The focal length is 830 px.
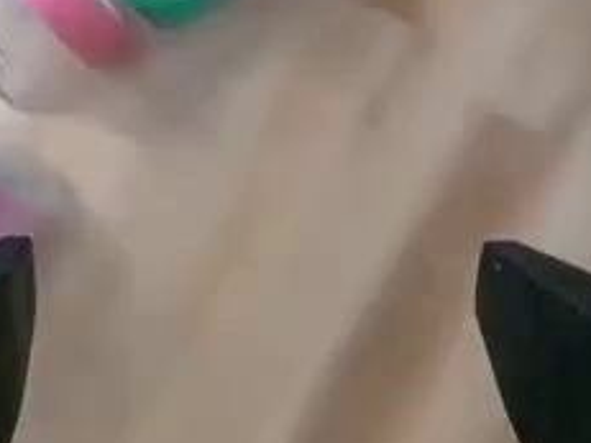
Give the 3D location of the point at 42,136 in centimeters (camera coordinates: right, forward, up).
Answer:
(-12.9, 40.6, 4.3)

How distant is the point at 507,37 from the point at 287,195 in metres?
0.119

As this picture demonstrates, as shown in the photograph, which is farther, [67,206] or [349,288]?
[67,206]

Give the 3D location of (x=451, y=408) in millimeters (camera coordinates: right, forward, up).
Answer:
(62, 360, -76)

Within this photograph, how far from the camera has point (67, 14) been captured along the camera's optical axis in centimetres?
34.9

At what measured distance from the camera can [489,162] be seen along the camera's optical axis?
0.369 meters

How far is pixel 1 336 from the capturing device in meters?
0.089

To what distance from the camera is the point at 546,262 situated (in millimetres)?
103

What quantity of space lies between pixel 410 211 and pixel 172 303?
0.115m

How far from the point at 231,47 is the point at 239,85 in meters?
0.020

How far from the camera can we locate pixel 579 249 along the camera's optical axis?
0.359 m

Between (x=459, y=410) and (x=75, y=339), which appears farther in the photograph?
(x=75, y=339)

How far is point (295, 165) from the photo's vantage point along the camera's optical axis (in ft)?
1.256

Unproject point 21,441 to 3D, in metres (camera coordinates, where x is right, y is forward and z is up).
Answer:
(-0.131, 0.389, -0.105)

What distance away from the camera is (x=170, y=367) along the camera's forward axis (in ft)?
1.253

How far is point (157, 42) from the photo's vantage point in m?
0.402

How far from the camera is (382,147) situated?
377mm

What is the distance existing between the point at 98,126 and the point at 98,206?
0.040m

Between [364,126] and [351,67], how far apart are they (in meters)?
0.028

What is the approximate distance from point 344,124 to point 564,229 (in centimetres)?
10.2

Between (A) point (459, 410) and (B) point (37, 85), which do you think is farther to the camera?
(B) point (37, 85)
